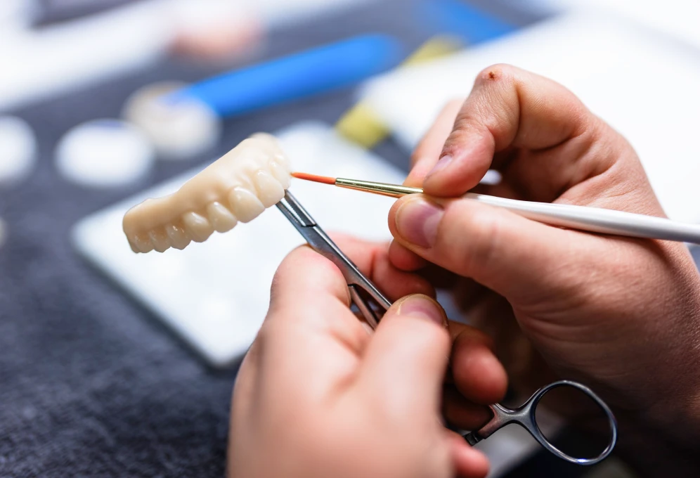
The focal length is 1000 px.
Input: Teleop here, how wide is the blurred blue tool at pixel (297, 74) so I can set the jaws (cm)? Number only.
Output: 2.1
Input: Estimate the true distance between the white oval shape on mat at pixel (104, 154) and the blurred blue tool at pixel (297, 74). Measure in cm. Number only.
Output: 10.3
Input: how far away is the dental crown bridge at pixel (212, 198) from the metal forceps at pixel (384, 303)
Measure in cm. Number only.
Output: 6.1
Input: From the camera, how far is the white oval shape on mat at pixel (104, 154) (cm)? Number only.
Output: 43.8
Input: Which is closer: the blurred yellow object at pixel (367, 119), the metal forceps at pixel (384, 303)?
Output: metal forceps
Input: The white oval shape on mat at pixel (104, 154), length end to end (cm)? Number only.
Output: 4.3
